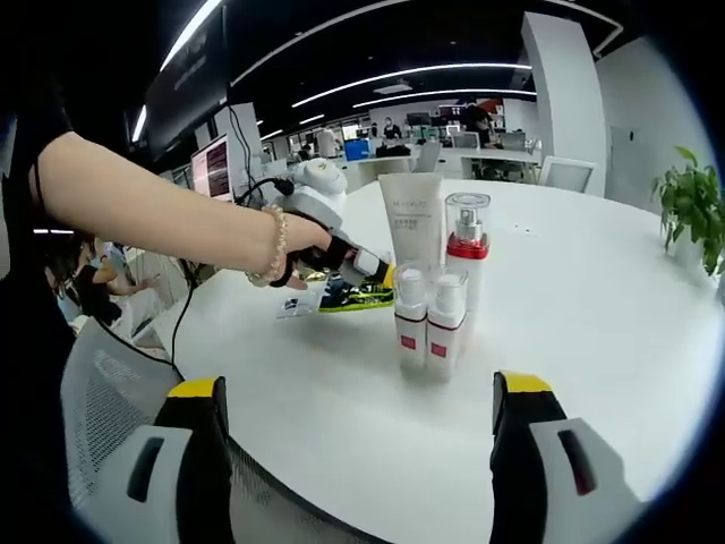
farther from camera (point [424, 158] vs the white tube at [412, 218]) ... point [424, 158]
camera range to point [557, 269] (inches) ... 12.6
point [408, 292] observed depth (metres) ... 0.187
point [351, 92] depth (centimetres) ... 452.2
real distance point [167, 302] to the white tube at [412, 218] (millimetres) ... 1772
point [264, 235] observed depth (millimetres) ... 195
